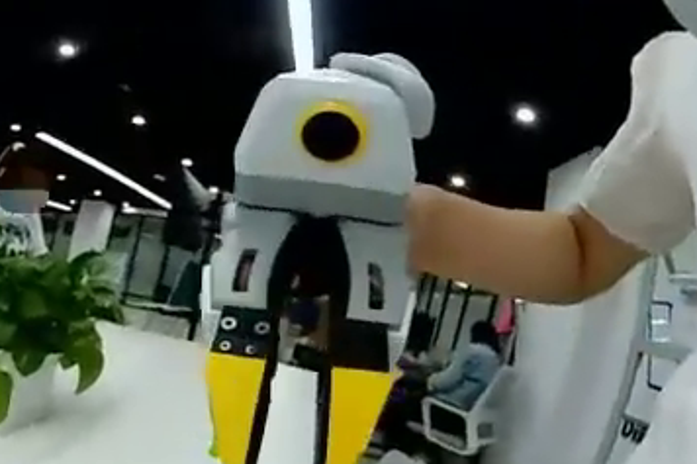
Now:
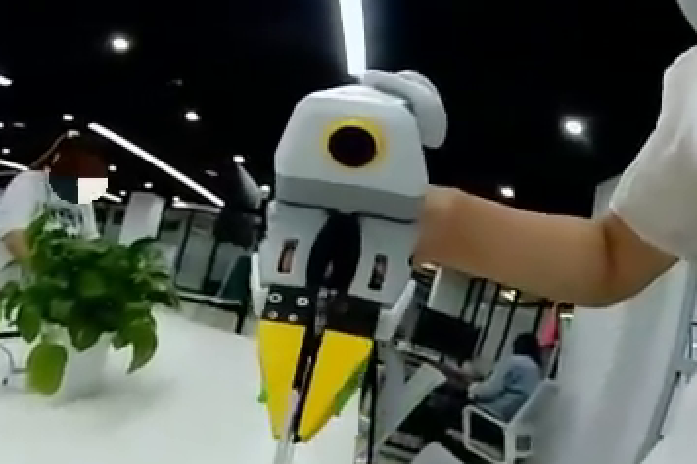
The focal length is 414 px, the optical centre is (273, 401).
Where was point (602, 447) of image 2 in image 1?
[566, 431]
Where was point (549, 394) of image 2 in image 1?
[507, 381]
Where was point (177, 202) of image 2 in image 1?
[126, 208]
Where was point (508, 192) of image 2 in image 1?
[459, 182]
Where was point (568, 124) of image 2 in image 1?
[520, 112]
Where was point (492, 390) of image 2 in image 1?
[451, 380]
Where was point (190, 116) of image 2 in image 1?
[138, 120]
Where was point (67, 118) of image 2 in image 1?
[15, 128]
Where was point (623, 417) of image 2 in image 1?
[586, 401]
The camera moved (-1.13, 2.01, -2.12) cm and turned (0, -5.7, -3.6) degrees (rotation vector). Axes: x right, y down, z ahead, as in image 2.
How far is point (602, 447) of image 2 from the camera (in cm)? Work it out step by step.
Match in image 1: (566, 431)
Lens distortion: too large to triangulate
Depth by eye ≈ 156.5 cm
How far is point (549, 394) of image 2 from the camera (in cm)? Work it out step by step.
Match in image 1: (507, 381)
Lens distortion: too large to triangulate
Depth by eye ≈ 207.2 cm
